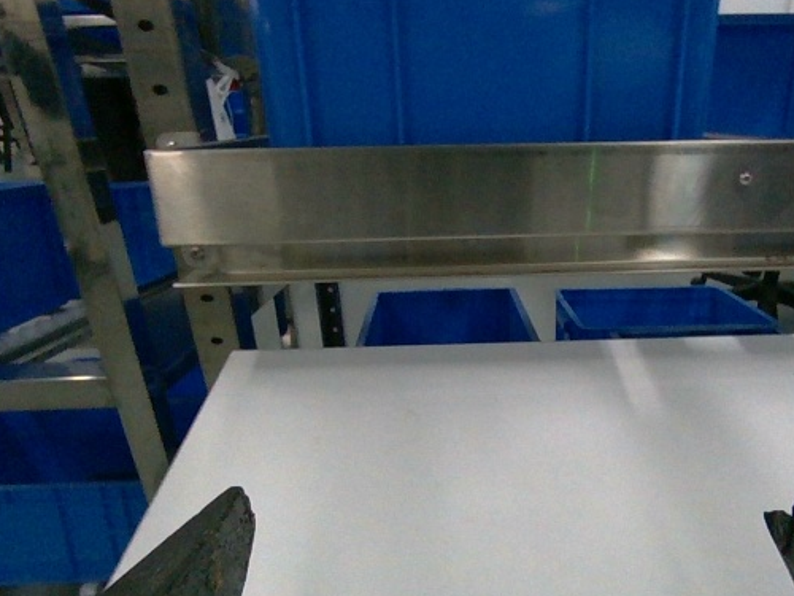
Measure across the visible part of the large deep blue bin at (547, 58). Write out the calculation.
True size: about 32.0 cm
Endpoints: (259, 58), (712, 58)
Size in the image = 712 - 259 = 453 px
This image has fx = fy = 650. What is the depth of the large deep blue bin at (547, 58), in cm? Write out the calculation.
Distance = focal length * true size / size in the image = 650 * 32.0 / 453 = 45.9 cm
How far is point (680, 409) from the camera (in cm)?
49.2
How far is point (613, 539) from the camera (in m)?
0.377
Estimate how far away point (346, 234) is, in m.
0.482
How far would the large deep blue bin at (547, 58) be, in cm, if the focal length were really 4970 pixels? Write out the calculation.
Distance = focal length * true size / size in the image = 4970 * 32.0 / 453 = 351.1 cm
